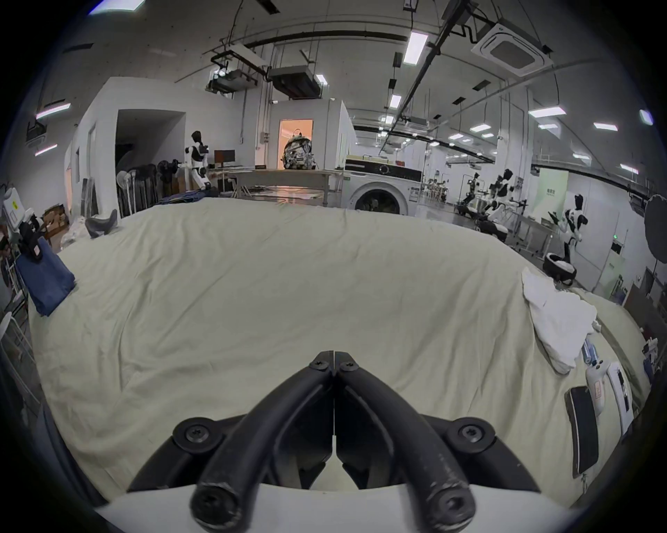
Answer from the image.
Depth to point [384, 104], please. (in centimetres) 574.6 centimetres
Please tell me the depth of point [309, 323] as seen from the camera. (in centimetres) 26.2 centimetres
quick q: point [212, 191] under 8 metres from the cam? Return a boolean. true
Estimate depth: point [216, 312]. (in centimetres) 25.5 centimetres
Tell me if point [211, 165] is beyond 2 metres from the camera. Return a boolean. true
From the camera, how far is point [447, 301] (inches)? 12.6 inches
